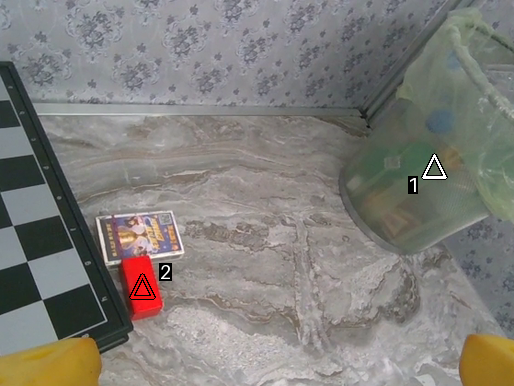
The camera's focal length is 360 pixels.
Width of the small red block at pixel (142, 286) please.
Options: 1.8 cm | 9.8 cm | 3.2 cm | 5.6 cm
3.2 cm
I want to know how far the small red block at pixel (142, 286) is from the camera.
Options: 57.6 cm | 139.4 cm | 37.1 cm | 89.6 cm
37.1 cm
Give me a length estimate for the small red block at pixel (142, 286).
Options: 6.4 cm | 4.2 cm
6.4 cm
